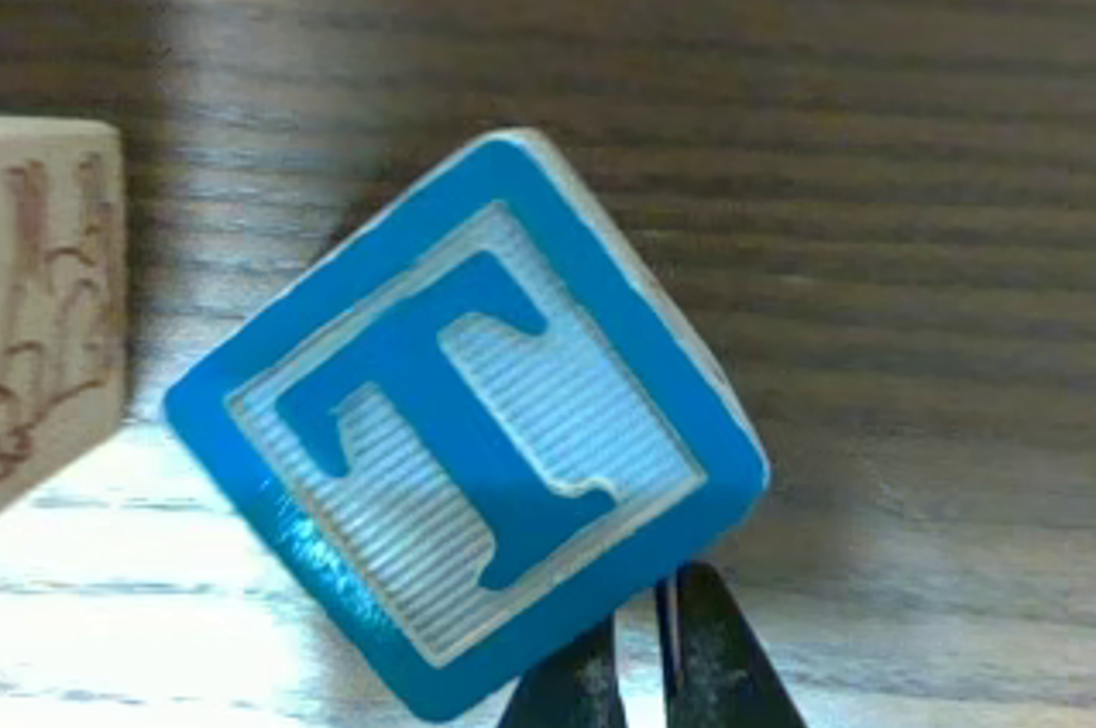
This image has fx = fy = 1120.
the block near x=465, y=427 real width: 3.3 centimetres
